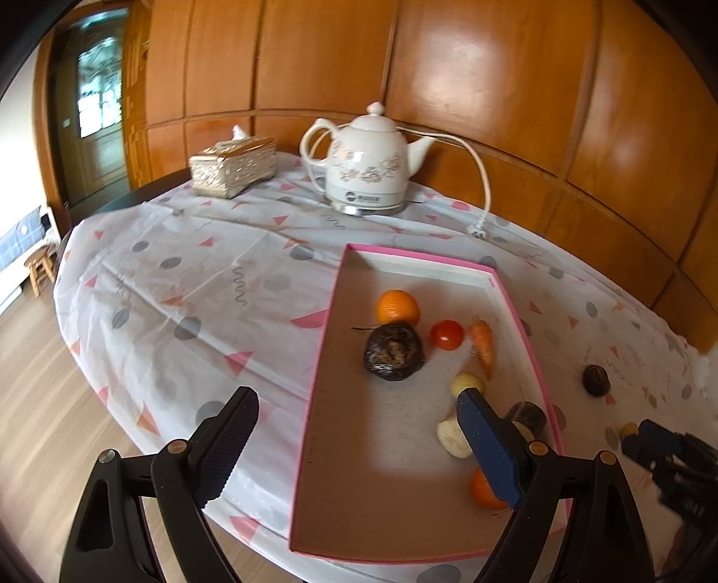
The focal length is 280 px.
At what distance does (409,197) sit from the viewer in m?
0.507

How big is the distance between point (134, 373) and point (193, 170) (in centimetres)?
44.4

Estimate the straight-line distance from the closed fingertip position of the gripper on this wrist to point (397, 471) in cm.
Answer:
8.0

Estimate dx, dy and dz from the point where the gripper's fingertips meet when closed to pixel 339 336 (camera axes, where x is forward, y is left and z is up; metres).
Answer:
(0.108, 0.015, 0.014)

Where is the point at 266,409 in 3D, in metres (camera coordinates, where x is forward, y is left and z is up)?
(0.182, 0.065, -0.070)

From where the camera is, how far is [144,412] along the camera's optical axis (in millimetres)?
171

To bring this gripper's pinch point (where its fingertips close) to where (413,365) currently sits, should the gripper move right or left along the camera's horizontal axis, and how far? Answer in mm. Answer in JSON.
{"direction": "right", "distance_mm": 42}

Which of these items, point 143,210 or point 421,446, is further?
point 143,210

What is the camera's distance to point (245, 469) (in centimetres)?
15.1

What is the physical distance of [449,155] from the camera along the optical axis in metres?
0.453

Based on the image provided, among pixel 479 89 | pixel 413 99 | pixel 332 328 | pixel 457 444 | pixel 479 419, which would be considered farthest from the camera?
pixel 413 99

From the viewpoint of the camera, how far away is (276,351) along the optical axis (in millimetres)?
222

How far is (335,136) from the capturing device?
39.6 cm

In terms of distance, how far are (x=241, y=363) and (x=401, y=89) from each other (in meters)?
0.549

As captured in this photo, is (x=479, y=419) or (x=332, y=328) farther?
(x=332, y=328)

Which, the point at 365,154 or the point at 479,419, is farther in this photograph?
the point at 365,154

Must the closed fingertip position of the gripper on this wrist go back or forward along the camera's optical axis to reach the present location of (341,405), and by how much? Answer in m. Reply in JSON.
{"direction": "forward", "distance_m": 0.060}

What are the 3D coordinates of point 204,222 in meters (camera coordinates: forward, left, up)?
(0.381, 0.246, 0.145)

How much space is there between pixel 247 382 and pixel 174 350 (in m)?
0.080

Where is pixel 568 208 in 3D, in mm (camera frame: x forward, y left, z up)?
(393, -413, 203)

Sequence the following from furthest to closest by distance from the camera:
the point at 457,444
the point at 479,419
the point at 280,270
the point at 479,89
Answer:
the point at 479,89
the point at 280,270
the point at 457,444
the point at 479,419

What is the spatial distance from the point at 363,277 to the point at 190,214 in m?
0.343

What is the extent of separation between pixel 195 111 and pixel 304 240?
30.70 inches

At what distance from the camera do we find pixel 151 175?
0.910 m

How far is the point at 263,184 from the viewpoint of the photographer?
0.512 metres

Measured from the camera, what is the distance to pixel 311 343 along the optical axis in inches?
9.18

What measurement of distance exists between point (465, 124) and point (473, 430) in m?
0.528
